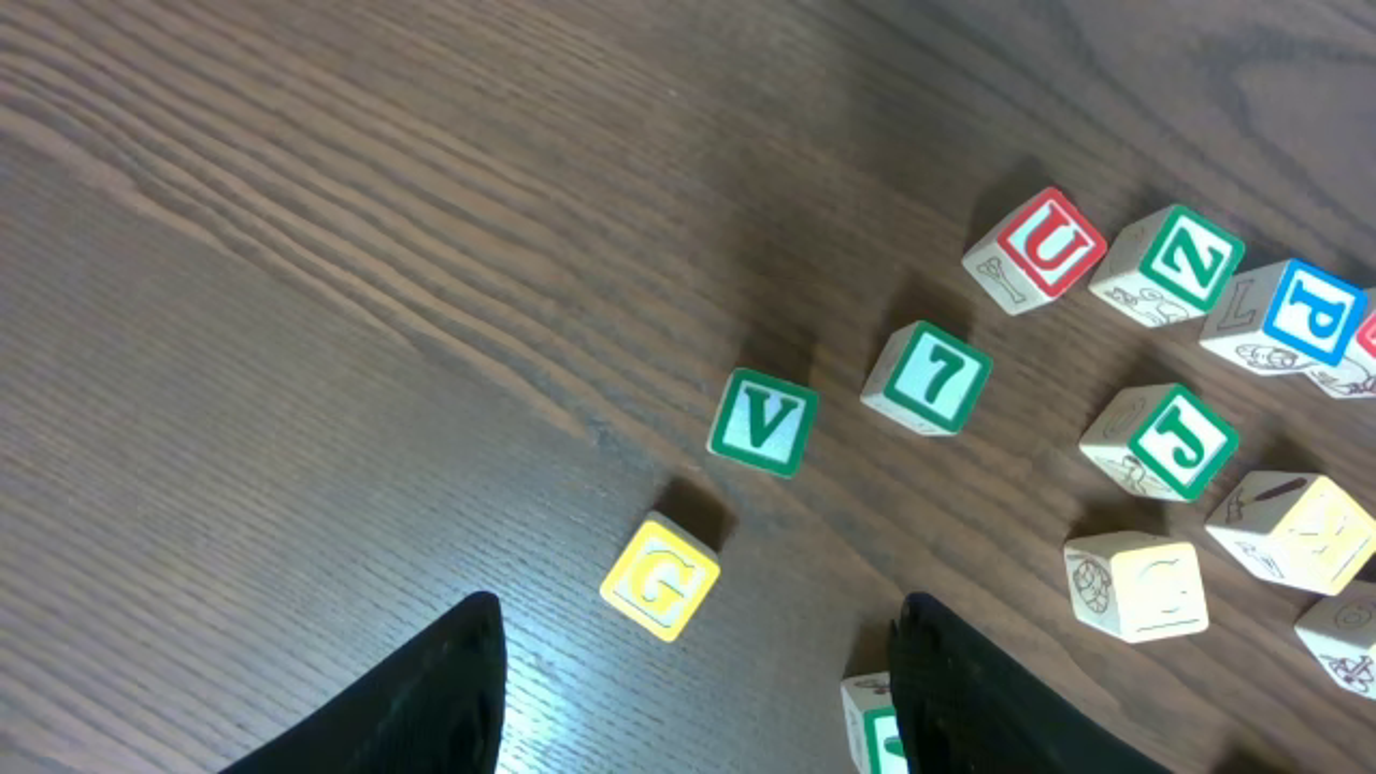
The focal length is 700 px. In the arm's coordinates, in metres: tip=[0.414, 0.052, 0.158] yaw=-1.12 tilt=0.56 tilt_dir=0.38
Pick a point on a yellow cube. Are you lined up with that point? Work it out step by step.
Yellow cube: at (667, 570)
Spot straight below the gripper: (670, 532)
Error right in the image ≈ -0.001 m
Error up in the image ≈ -0.013 m
Image right, in the arm's axes = (cos(yaw), sin(yaw)) = (cos(-1.12), sin(-1.12)) = (0.436, -0.900)
Image up, in the arm's axes = (-sin(yaw), cos(yaw)) = (0.900, 0.436)
Move = error right · image right + error up · image up = -0.001 · (0.436, -0.900) + (-0.013) · (0.900, 0.436) = (-0.012, -0.005) m
New position = tip + move = (0.414, 0.052) + (-0.012, -0.005) = (0.402, 0.047) m
Length of the move = √((-0.012)² + (-0.005)²) = 0.013 m
Lined up (within 0.02 m)? 0.013 < 0.02, so yes
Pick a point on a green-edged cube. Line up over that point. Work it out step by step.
Green-edged cube: at (766, 409)
Spot straight below the gripper: (670, 532)
Error right in the image ≈ 0.032 m
Error up in the image ≈ 0.040 m
Image right, in the arm's axes = (cos(yaw), sin(yaw)) = (cos(-1.12), sin(-1.12)) = (0.436, -0.900)
Image up, in the arm's axes = (-sin(yaw), cos(yaw)) = (0.900, 0.436)
Move = error right · image right + error up · image up = 0.032 · (0.436, -0.900) + 0.040 · (0.900, 0.436) = (0.050, -0.011) m
New position = tip + move = (0.414, 0.052) + (0.050, -0.011) = (0.464, 0.041) m
Length of the move = √(0.050² + (-0.011)²) = 0.051 m
Lined up before moving (within 0.02 m)? 0.051 ≥ 0.02, so no
